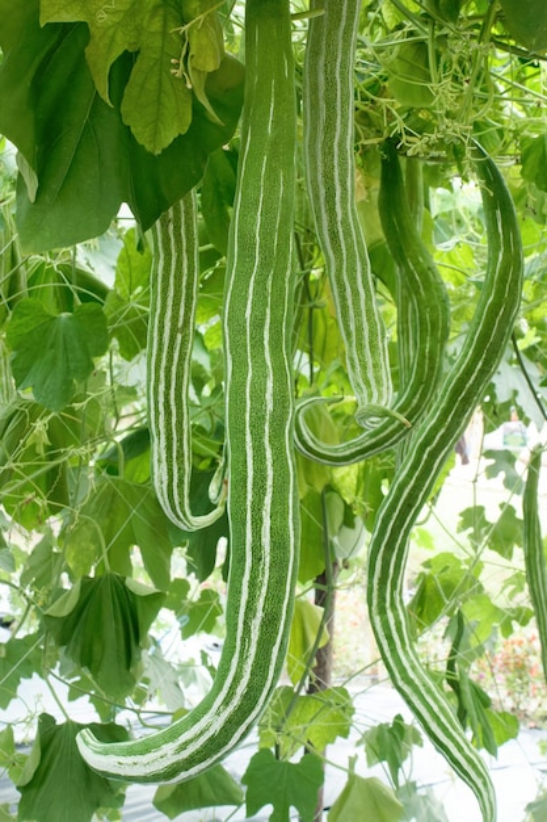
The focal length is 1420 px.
I'm about to grab the young leaf at [105, 630]. How wide is it? [m] -> 0.13m
Depth-wise, the young leaf at [105, 630] or the striped gourd at [173, 361]: which comes first? -> the striped gourd
